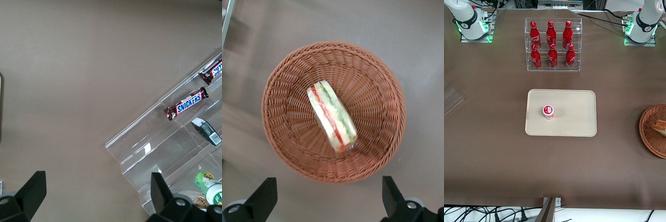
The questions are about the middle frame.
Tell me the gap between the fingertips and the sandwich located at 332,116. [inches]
6 in from the fingertips.
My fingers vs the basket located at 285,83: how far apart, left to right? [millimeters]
Estimate: 107 mm to the left.
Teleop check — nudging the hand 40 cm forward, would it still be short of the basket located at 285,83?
no
